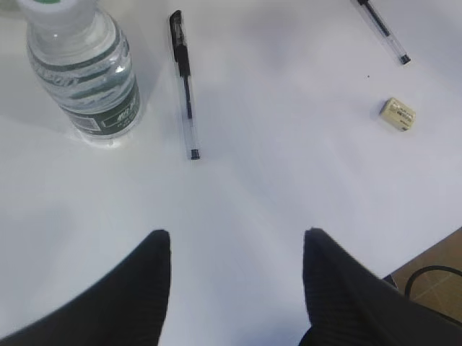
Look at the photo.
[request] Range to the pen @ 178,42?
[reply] around 347 mm
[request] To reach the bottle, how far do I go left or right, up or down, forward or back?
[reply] left: 83 mm, up: 62 mm, forward: 95 mm
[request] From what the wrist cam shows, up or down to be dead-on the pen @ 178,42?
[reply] up
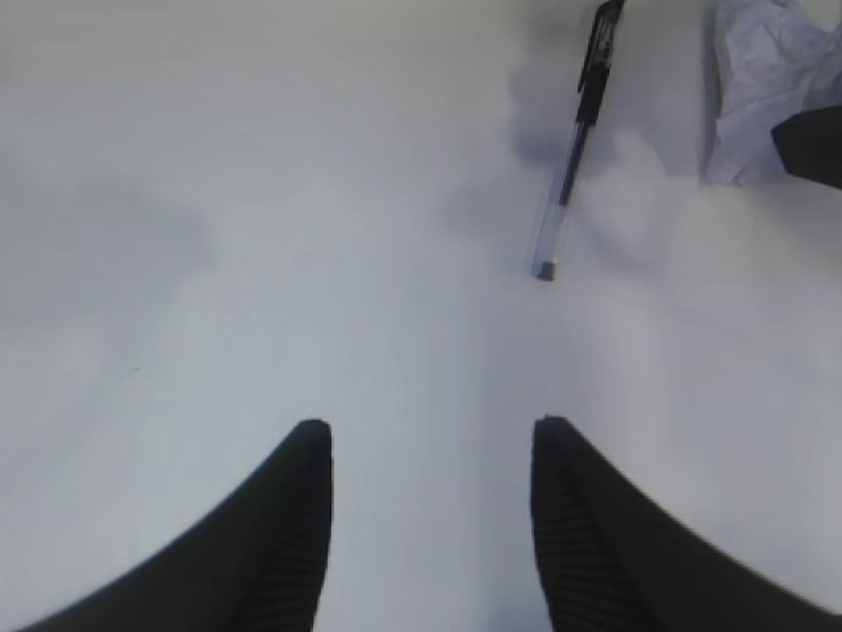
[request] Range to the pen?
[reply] around 331 mm
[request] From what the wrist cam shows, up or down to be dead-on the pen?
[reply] up
